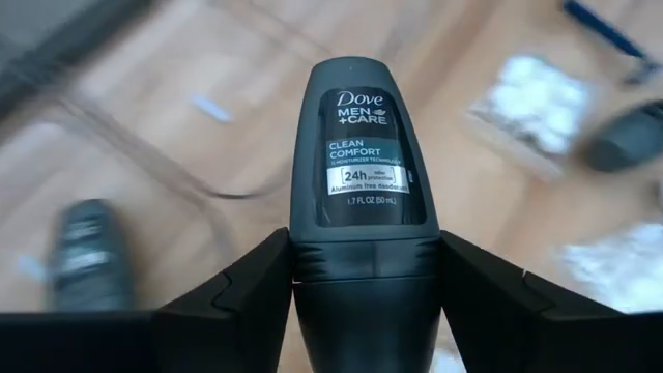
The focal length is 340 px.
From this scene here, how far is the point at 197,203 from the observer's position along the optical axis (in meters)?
0.26

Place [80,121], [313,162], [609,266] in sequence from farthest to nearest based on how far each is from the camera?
1. [80,121]
2. [609,266]
3. [313,162]

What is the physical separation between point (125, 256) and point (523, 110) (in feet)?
1.08

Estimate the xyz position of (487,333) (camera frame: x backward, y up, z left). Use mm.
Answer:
(-74, -32, -34)

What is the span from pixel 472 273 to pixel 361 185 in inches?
1.41

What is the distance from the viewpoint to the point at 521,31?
0.34m

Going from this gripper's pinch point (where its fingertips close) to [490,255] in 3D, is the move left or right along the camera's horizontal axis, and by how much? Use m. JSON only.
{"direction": "right", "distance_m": 0.030}

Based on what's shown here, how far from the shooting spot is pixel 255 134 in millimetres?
285

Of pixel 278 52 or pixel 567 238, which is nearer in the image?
pixel 567 238

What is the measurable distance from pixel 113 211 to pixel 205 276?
8.6cm

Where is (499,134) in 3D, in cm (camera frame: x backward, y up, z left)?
(-29.6, 4.9, -14.7)

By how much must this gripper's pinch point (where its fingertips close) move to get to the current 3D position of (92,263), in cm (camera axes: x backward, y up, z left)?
(-9.8, -2.7, 16.1)

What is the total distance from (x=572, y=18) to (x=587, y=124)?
127 mm

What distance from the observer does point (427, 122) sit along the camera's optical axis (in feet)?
0.98

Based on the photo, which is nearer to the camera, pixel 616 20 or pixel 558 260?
pixel 558 260

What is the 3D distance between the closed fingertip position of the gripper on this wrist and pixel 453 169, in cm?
20.3

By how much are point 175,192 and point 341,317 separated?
22.3 centimetres

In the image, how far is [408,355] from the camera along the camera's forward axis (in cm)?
8.6

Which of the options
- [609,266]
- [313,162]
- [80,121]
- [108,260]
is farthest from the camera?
[80,121]

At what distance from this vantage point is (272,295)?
0.264 ft

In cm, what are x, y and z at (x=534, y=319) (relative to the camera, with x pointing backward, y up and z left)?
(-5.9, -2.3, -3.6)

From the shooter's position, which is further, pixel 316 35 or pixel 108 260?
pixel 316 35

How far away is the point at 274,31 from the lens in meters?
0.32

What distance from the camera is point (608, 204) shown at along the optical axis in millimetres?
284

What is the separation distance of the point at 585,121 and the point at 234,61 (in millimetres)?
331

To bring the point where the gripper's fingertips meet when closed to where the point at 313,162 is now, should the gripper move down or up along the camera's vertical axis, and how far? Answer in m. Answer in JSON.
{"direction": "up", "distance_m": 0.027}

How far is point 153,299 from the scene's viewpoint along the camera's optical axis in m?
0.24
